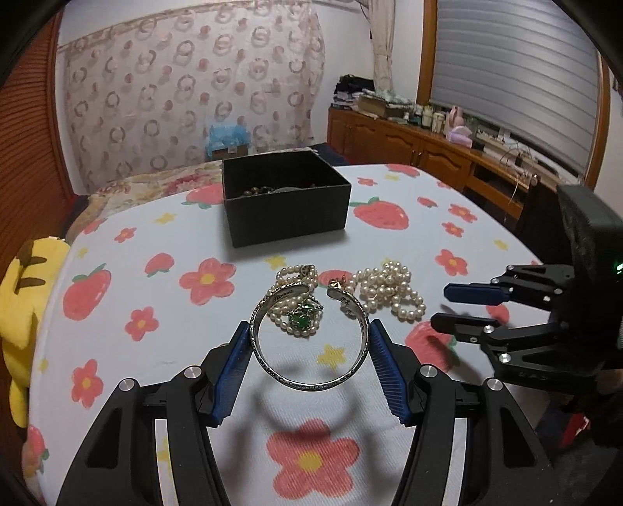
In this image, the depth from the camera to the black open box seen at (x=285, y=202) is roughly 0.22m.
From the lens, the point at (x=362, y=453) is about 0.11m away.
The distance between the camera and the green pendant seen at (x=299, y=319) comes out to 0.17m.
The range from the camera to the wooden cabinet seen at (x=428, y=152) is 1.25m.
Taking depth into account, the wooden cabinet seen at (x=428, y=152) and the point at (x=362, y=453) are 1.56m apart.
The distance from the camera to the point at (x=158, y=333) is 0.16m.
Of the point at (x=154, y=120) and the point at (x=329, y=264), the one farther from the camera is the point at (x=154, y=120).
